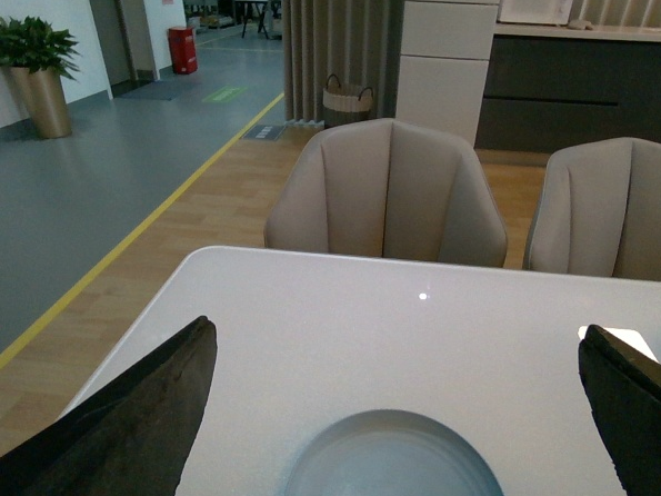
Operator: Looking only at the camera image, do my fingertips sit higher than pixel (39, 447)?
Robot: Yes.
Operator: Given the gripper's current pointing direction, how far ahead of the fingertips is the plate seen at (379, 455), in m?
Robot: 0.201 metres.
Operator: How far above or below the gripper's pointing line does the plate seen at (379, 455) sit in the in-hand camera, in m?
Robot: 0.339 metres down.
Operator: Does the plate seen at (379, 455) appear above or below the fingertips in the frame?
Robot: Below.
